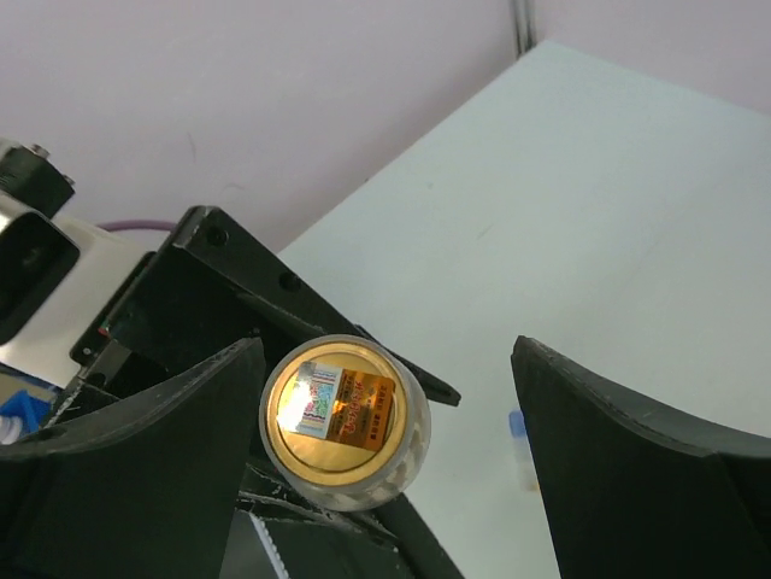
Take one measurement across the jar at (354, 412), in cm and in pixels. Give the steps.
Actual size ≈ 4.2 cm
Edge pixels: (287, 480), (403, 364)
Size in pixels = √((403 - 287)² + (480 - 364)²) = 164 px
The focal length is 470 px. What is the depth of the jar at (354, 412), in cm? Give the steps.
Depth = focal length · actual size / size in pixels = 470 · 4.2 / 164 = 12.0 cm
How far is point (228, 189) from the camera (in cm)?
73.9
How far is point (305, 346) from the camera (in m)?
0.130
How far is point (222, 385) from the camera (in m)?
0.111
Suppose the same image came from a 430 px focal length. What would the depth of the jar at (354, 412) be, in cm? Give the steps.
Depth = focal length · actual size / size in pixels = 430 · 4.2 / 164 = 11.0 cm
